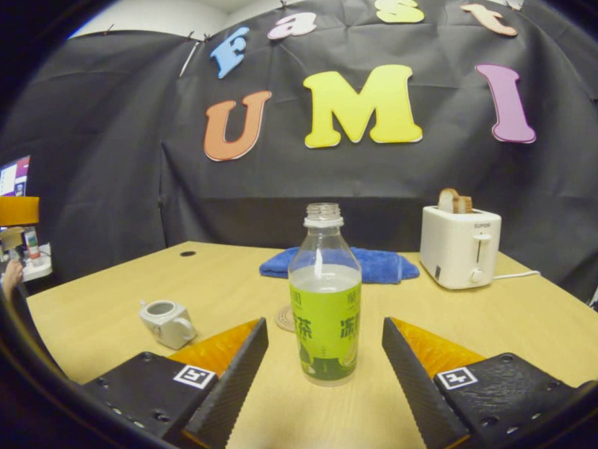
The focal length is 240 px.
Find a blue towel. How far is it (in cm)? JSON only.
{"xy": [387, 267], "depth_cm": 49.8}
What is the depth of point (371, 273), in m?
0.487
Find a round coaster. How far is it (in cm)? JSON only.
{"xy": [284, 317], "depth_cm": 33.8}
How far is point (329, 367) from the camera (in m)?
0.185
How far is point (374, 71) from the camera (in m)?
0.569
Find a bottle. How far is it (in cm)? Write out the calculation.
Pixel: (325, 271)
Opposite edges: (291, 298), (360, 290)
Apparent size = √((360 − 291)² + (298 − 290)²) = 69 px
True size ≈ 5.2 cm
Distance from the camera = focal length × true size / apparent size = 240 × 5.2 / 69 = 18.1 cm
